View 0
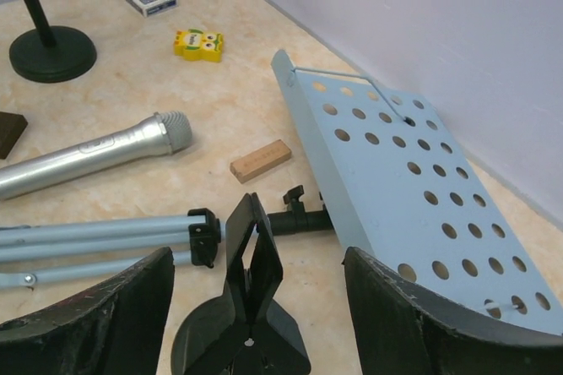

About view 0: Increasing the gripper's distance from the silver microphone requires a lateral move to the right.
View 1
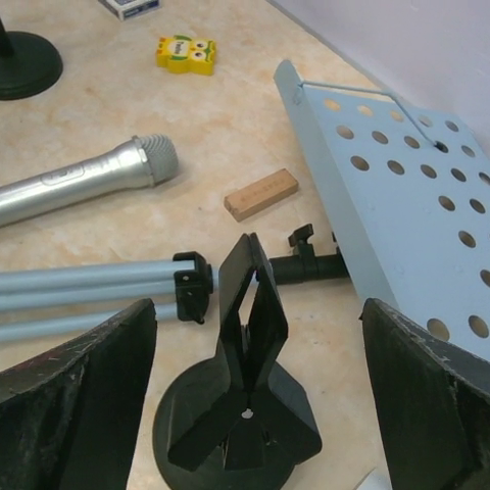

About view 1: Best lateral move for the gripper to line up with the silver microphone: left.
